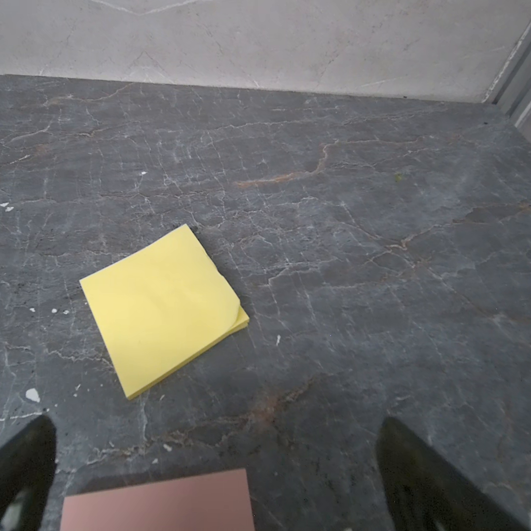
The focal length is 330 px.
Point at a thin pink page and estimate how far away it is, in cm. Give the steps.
Pixel: (195, 505)
Edge pixels: (64, 502), (249, 502)
Size in pixels = 249 − 64 = 185 px
Actual size ≈ 7.8 cm
Depth = focal length × actual size / size in pixels = 330 × 7.8 / 185 = 13.9 cm
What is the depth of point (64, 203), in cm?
26.2
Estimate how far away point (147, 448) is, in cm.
15.9
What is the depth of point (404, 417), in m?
0.171
